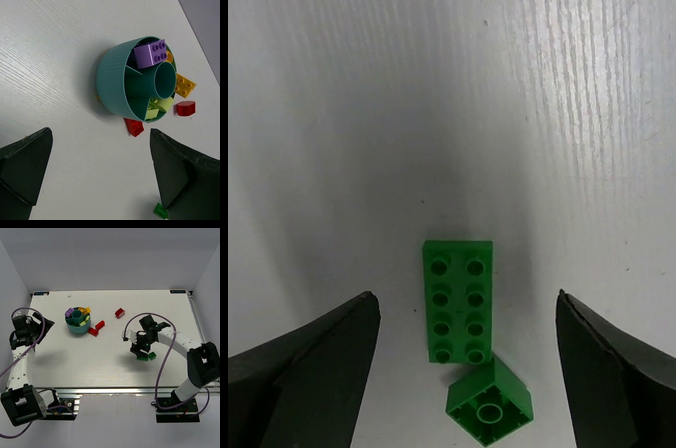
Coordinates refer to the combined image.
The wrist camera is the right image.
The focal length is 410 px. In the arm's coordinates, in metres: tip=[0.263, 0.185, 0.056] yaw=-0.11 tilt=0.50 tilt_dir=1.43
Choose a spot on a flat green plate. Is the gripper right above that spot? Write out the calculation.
Flat green plate: pixel (458, 300)
Spot straight below the gripper: (469, 264)
Offset right in the picture ≈ -0.005 m
Offset up in the picture ≈ -0.020 m
Picture right, in the arm's axes = (cos(yaw), sin(yaw)) = (cos(-0.11), sin(-0.11)) = (0.994, -0.110)
Picture up, in the arm's axes = (-sin(yaw), cos(yaw)) = (0.110, 0.994)
Move = offset right × picture right + offset up × picture up = -0.005 × (0.994, -0.110) + (-0.020) × (0.110, 0.994) = (-0.007, -0.019) m
New position = tip + move = (0.263, 0.185) + (-0.007, -0.019) = (0.256, 0.166) m
Length of the move = √((-0.007)² + (-0.019)²) = 0.02025 m
Lined up (within 0.02 m)? 0.02025 ≥ 0.02, so no
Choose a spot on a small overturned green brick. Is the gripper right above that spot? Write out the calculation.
Small overturned green brick: pixel (489, 404)
Spot straight below the gripper: (469, 264)
Offset right in the picture ≈ 0.010 m
Offset up in the picture ≈ -0.071 m
Picture right, in the arm's axes = (cos(yaw), sin(yaw)) = (cos(-0.11), sin(-0.11)) = (0.994, -0.110)
Picture up, in the arm's axes = (-sin(yaw), cos(yaw)) = (0.110, 0.994)
Move = offset right × picture right + offset up × picture up = 0.010 × (0.994, -0.110) + (-0.071) × (0.110, 0.994) = (0.002, -0.072) m
New position = tip + move = (0.263, 0.185) + (0.002, -0.072) = (0.265, 0.113) m
Length of the move = √(0.002² + (-0.072)²) = 0.072 m
Lined up (within 0.02 m)? 0.072 ≥ 0.02, so no
